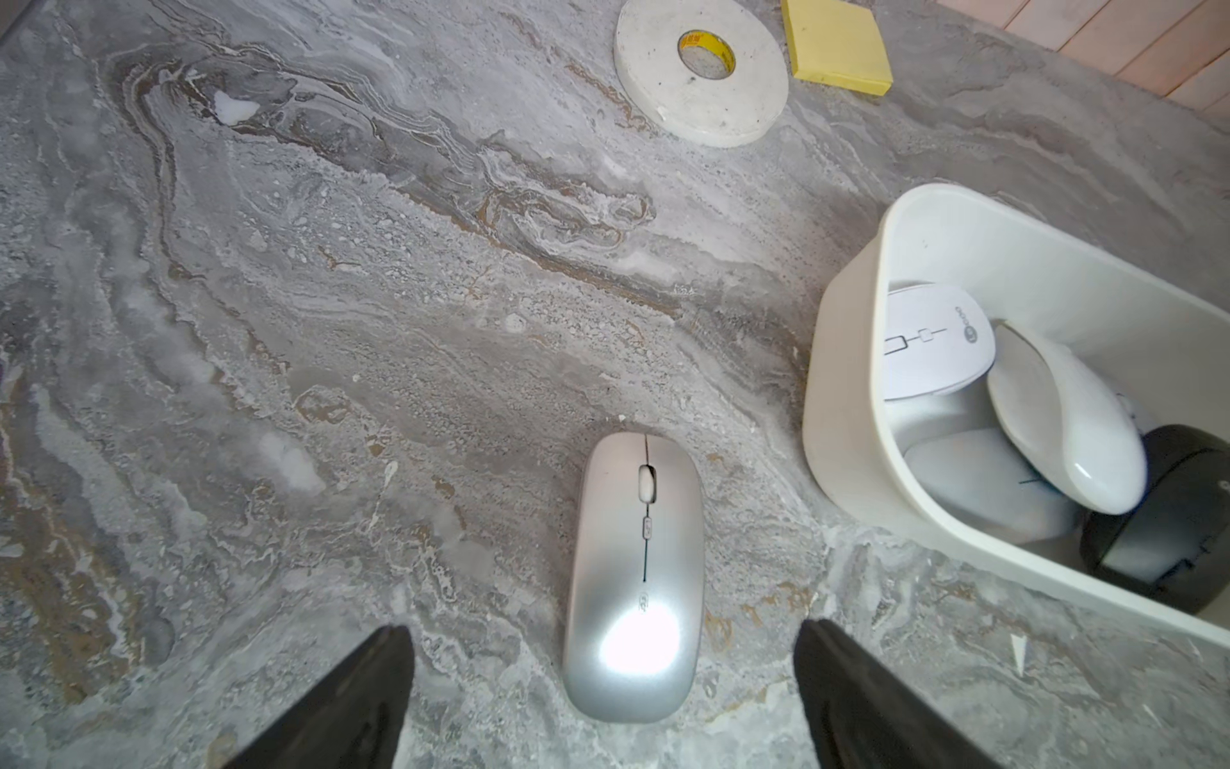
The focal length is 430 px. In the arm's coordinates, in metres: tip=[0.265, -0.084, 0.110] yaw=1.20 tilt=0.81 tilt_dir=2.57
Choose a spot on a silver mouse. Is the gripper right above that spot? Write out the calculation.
Silver mouse: at (635, 572)
Where the gripper would land: (563, 597)
Error right in the picture ≈ 0.027 m
Error up in the picture ≈ 0.008 m
Picture right, in the arm's axes = (cos(yaw), sin(yaw)) = (cos(1.20), sin(1.20)) = (0.362, 0.932)
Picture up, in the arm's axes = (-sin(yaw), cos(yaw)) = (-0.932, 0.362)
Move = error right * picture right + error up * picture up = 0.027 * (0.362, 0.932) + 0.008 * (-0.932, 0.362) = (0.002, 0.028) m
Target = tip + move = (0.265, -0.084) + (0.002, 0.028) = (0.267, -0.056) m
Length of the move = sqrt(0.002^2 + 0.028^2) = 0.028 m
Lined up (within 0.02 m)? 0.028 >= 0.02, so no
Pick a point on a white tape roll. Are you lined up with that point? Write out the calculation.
White tape roll: at (651, 81)
Where the gripper would land: (563, 597)
Error right in the picture ≈ 0.050 m
Error up in the picture ≈ 0.277 m
Picture right, in the arm's axes = (cos(yaw), sin(yaw)) = (cos(1.20), sin(1.20)) = (0.362, 0.932)
Picture up, in the arm's axes = (-sin(yaw), cos(yaw)) = (-0.932, 0.362)
Move = error right * picture right + error up * picture up = 0.050 * (0.362, 0.932) + 0.277 * (-0.932, 0.362) = (-0.240, 0.147) m
Target = tip + move = (0.265, -0.084) + (-0.240, 0.147) = (0.025, 0.063) m
Length of the move = sqrt((-0.240)^2 + 0.147^2) = 0.281 m
Lined up (within 0.02 m)? 0.281 >= 0.02, so no
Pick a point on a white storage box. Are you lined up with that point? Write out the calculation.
White storage box: at (847, 399)
Where the gripper would land: (563, 597)
Error right in the picture ≈ 0.119 m
Error up in the picture ≈ 0.074 m
Picture right, in the arm's axes = (cos(yaw), sin(yaw)) = (cos(1.20), sin(1.20)) = (0.362, 0.932)
Picture up, in the arm's axes = (-sin(yaw), cos(yaw)) = (-0.932, 0.362)
Move = error right * picture right + error up * picture up = 0.119 * (0.362, 0.932) + 0.074 * (-0.932, 0.362) = (-0.026, 0.138) m
Target = tip + move = (0.265, -0.084) + (-0.026, 0.138) = (0.239, 0.054) m
Length of the move = sqrt((-0.026)^2 + 0.138^2) = 0.140 m
Lined up (within 0.02 m)? 0.140 >= 0.02, so no
